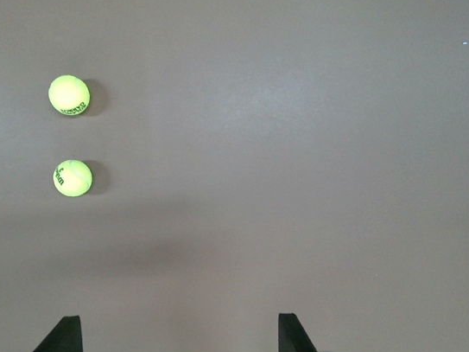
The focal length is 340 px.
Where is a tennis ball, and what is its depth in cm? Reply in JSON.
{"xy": [68, 92], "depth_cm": 56.6}
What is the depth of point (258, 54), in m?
0.611
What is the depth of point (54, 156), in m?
0.646
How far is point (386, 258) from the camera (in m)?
0.670
